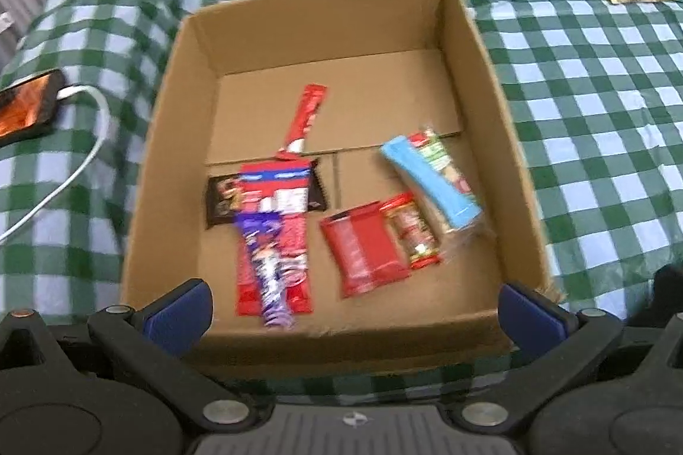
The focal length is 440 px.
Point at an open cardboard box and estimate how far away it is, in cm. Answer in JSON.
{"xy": [507, 137], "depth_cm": 29.6}
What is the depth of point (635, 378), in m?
0.060
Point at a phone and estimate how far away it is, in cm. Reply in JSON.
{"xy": [7, 116], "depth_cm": 32.5}
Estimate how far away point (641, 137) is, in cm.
41.4
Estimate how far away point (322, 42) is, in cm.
47.6
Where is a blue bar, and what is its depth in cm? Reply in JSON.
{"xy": [430, 181], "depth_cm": 35.6}
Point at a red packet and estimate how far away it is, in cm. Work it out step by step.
Pixel: (365, 249)
Edge pixels: (334, 259), (394, 238)
Size in the image = √((394 − 334)² + (259 − 238)²) = 64 px
True size ≈ 5.2 cm
Distance = focal length × true size ÷ size in the image = 440 × 5.2 ÷ 64 = 35.8 cm
